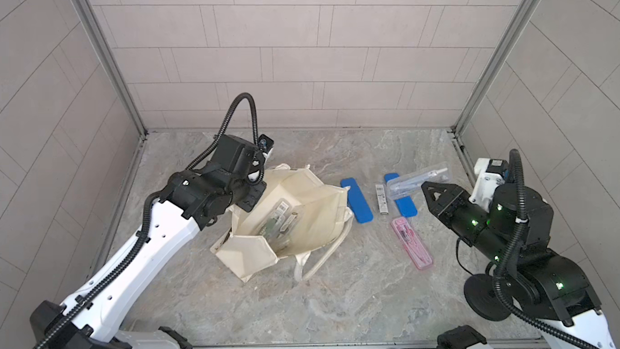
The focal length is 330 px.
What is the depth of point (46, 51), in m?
0.786
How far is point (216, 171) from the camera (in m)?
0.533
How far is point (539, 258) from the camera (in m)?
0.445
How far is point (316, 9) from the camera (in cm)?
92.3
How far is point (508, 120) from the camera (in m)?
1.001
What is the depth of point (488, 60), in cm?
102.6
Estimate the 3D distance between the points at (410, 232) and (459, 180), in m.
0.274
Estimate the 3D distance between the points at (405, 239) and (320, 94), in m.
0.536
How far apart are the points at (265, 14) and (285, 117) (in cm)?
38.6
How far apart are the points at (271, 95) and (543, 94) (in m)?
0.771
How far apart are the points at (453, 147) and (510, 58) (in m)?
0.330
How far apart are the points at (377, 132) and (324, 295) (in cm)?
62.1
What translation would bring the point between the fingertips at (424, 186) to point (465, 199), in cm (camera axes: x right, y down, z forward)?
2.1, 1.2, -10.6
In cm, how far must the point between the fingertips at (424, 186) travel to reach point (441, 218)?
11.3
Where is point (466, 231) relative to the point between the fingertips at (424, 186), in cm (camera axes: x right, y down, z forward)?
2.3, 6.3, -10.9
